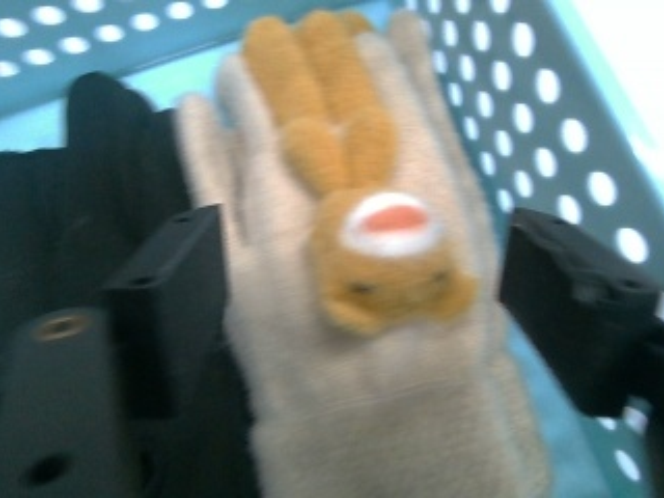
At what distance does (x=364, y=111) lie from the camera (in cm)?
14.0

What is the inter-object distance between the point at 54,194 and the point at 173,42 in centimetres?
8.3

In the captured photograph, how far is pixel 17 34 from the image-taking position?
6.60 inches

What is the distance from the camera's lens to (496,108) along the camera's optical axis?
0.142 metres

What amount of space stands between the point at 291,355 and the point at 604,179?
92mm

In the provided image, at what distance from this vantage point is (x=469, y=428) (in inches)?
4.33

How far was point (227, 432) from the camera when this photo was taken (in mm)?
136

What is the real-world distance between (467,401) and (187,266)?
7.4 centimetres

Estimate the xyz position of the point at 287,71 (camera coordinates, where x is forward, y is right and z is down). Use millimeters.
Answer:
(150, -15, -59)

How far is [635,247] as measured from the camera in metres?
0.103

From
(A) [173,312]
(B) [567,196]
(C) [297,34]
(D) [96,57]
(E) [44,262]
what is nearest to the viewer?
(A) [173,312]

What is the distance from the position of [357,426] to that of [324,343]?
0.024m

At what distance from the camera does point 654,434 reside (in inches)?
2.64

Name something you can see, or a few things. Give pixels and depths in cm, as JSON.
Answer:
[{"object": "turquoise basket", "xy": [561, 133], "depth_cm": 11.6}, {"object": "beige glove", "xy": [353, 405], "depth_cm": 12.1}]

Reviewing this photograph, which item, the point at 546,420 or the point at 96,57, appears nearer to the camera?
the point at 546,420

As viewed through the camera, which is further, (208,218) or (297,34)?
(297,34)

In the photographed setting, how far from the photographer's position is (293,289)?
0.426 feet

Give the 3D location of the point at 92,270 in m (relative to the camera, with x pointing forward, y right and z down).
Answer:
(0.138, -0.073, 0.007)
